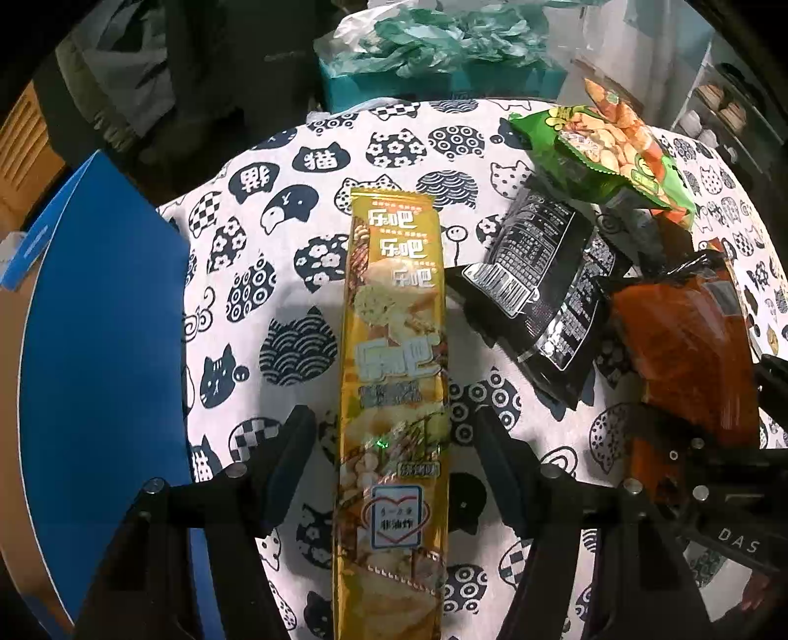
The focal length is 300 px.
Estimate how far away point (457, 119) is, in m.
0.185
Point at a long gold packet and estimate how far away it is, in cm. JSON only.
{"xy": [392, 494], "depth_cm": 9.0}
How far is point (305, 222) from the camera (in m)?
0.159
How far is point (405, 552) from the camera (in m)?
0.083
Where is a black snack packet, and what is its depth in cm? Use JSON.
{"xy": [532, 299], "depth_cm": 12.1}
